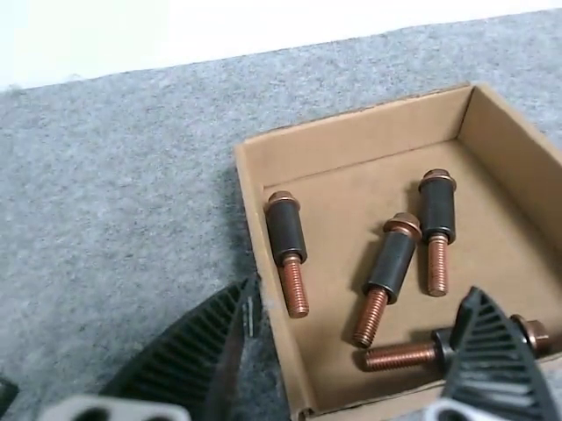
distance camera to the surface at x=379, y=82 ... 12.8 in
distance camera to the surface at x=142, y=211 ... 10.3 in
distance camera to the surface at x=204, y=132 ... 12.2 in
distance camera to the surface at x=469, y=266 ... 8.0 in
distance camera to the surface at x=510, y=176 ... 8.9 in
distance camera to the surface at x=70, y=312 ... 8.5 in
